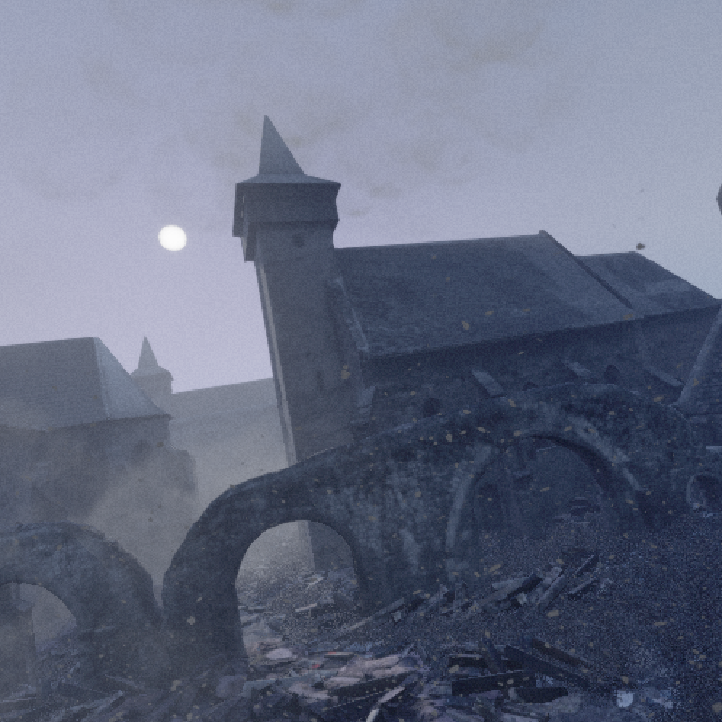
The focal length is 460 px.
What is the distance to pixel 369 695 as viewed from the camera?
803 centimetres

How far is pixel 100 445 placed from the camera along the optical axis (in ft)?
71.0

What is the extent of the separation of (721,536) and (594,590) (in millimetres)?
4589

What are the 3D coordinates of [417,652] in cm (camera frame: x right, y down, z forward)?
(120, 599, 965)

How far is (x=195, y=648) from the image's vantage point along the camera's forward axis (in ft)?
34.8

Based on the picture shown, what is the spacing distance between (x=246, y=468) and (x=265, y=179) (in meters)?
24.2

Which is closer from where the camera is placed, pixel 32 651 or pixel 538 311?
pixel 32 651

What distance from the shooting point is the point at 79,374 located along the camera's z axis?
23319 mm

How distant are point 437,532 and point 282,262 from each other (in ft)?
40.5

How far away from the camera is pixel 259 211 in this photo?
19.2 metres

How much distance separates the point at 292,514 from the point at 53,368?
18069mm

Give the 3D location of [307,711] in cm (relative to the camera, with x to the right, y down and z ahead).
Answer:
(-80, 538, 737)

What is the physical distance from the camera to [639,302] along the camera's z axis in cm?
2159

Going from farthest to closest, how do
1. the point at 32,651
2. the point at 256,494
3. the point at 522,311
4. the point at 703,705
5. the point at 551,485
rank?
the point at 522,311, the point at 551,485, the point at 32,651, the point at 256,494, the point at 703,705

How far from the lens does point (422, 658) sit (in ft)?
30.3

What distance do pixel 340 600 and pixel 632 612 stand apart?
6.87m

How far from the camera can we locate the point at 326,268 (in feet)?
64.6

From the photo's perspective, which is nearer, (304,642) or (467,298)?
(304,642)

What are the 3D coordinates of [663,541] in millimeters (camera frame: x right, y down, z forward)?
(7901, 4682, 11734)

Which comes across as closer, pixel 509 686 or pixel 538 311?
pixel 509 686

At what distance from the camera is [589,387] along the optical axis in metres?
13.5

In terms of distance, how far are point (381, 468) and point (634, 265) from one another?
70.2 feet

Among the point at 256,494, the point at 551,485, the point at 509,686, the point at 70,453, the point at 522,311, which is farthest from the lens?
the point at 70,453
